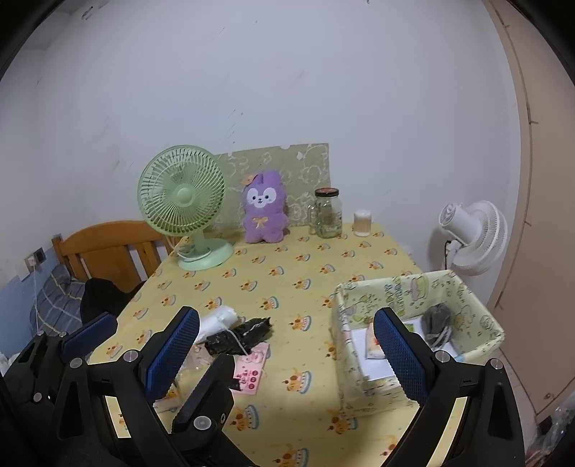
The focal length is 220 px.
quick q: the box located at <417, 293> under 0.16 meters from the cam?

No

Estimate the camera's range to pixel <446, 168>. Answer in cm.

65.2 centimeters

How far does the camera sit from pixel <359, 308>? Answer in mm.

294 millimeters

